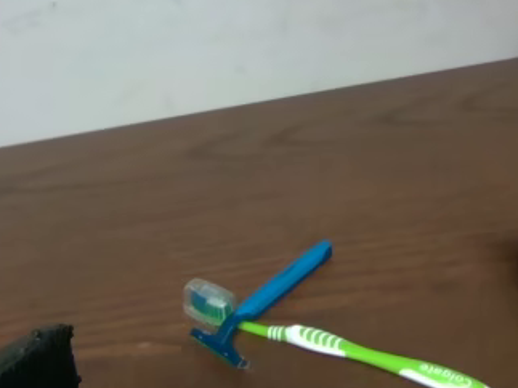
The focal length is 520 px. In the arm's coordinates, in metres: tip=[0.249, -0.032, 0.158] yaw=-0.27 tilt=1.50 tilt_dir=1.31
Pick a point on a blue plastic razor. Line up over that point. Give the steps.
Blue plastic razor: pixel (218, 339)
Spot straight below the gripper: below the image
Offset right in the image ≈ -0.070 m
Offset up in the image ≈ 0.147 m
Image right, in the arm's axes = (cos(yaw), sin(yaw)) = (cos(-0.27), sin(-0.27)) = (0.964, -0.267)
Image up, in the arm's axes = (-sin(yaw), cos(yaw)) = (0.267, 0.964)
Move = offset right × image right + offset up × image up = -0.070 × (0.964, -0.267) + 0.147 × (0.267, 0.964) = (-0.028, 0.160) m
Target = tip + move = (0.249, -0.032) + (-0.028, 0.160) = (0.221, 0.128) m
Distance to move = √((-0.028)² + 0.160²) = 0.162 m
Lined up before moving (within 0.02 m)? 0.162 ≥ 0.02, so no
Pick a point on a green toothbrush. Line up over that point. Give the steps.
Green toothbrush: pixel (207, 299)
Spot straight below the gripper: below the image
Offset right in the image ≈ -0.078 m
Offset up in the image ≈ 0.168 m
Image right, in the arm's axes = (cos(yaw), sin(yaw)) = (cos(-0.27), sin(-0.27)) = (0.964, -0.267)
Image up, in the arm's axes = (-sin(yaw), cos(yaw)) = (0.267, 0.964)
Move = offset right × image right + offset up × image up = -0.078 × (0.964, -0.267) + 0.168 × (0.267, 0.964) = (-0.030, 0.183) m
Target = tip + move = (0.249, -0.032) + (-0.030, 0.183) = (0.219, 0.151) m
Distance to move = √((-0.030)² + 0.183²) = 0.185 m
Lined up before moving (within 0.02 m)? 0.185 ≥ 0.02, so no
